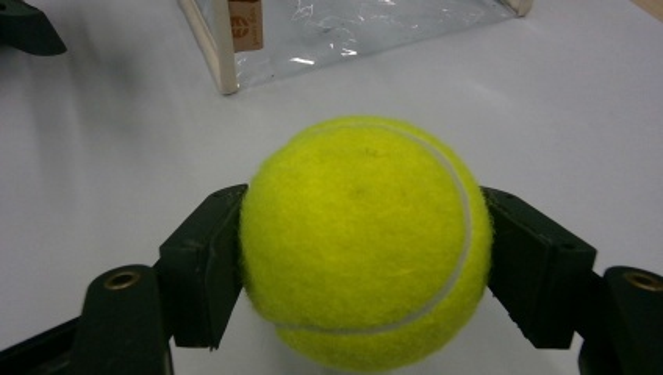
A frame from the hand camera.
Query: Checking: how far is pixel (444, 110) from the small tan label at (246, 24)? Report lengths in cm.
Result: About 13.0 centimeters, straight-line.
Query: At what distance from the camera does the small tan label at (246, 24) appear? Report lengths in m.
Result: Roughly 0.183 meters from the viewpoint.
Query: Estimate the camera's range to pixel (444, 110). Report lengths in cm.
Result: Looks like 21.9 centimeters.
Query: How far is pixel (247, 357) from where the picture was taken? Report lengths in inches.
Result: Depth: 5.6 inches.
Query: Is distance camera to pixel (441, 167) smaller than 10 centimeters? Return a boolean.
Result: True
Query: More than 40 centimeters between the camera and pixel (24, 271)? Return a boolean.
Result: False
